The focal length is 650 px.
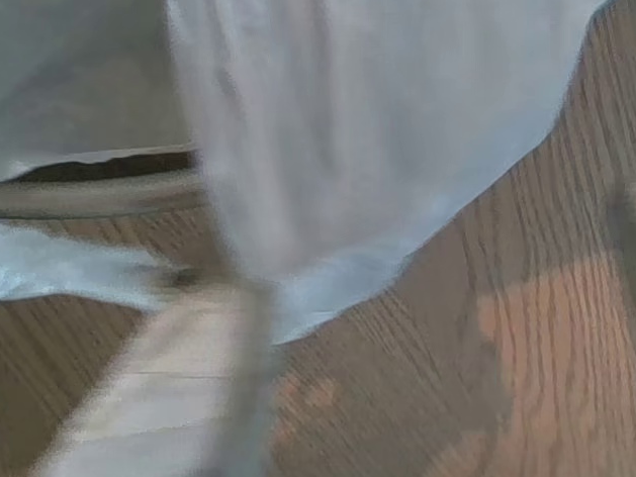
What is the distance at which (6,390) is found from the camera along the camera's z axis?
48.0 centimetres

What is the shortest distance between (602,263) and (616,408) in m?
0.131

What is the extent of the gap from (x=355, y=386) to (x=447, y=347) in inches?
2.95

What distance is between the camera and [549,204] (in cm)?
44.6

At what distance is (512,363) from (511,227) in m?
0.111

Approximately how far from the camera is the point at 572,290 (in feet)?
1.535

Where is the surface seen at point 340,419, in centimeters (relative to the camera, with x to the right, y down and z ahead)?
(1.7, 13.9, 50.1)

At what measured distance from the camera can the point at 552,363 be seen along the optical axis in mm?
489

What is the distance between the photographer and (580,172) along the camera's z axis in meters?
0.439

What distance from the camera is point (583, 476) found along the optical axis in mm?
534

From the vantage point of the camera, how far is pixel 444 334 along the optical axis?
1.566 ft

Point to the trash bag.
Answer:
[357, 71]

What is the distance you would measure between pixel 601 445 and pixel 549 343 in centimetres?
11.6

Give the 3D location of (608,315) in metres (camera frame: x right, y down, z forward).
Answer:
(0.220, 0.059, 0.475)

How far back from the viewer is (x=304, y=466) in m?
0.515
